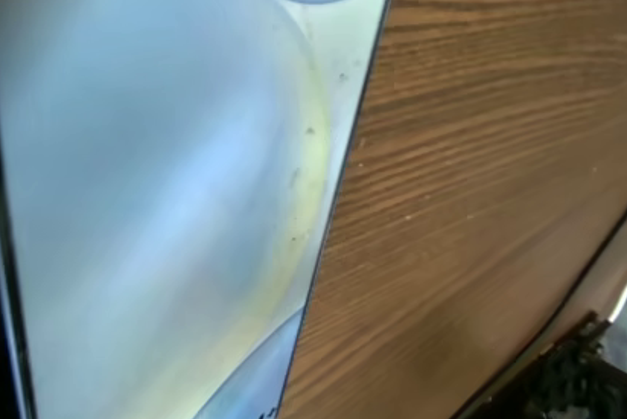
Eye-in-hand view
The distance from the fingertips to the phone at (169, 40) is 64 millimeters.
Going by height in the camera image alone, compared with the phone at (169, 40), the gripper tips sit lower.
